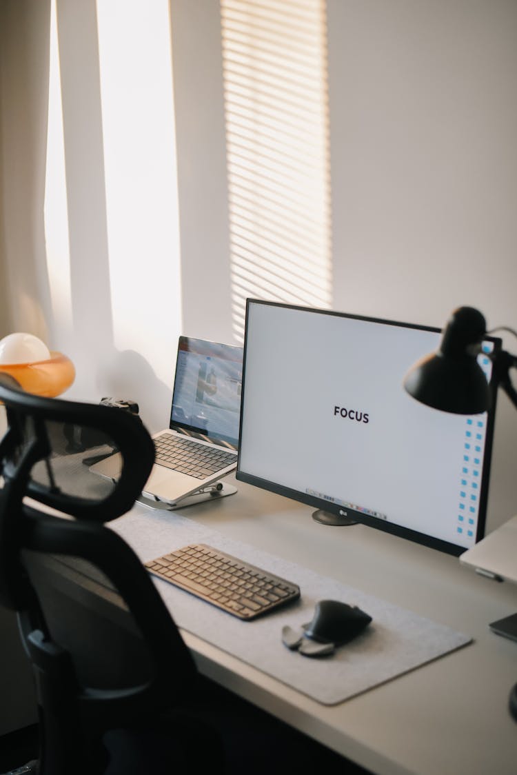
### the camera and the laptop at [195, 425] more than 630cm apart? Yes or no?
no

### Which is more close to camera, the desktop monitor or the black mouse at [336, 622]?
The black mouse is nearer.

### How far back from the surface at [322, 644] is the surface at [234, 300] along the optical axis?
86cm more distance.

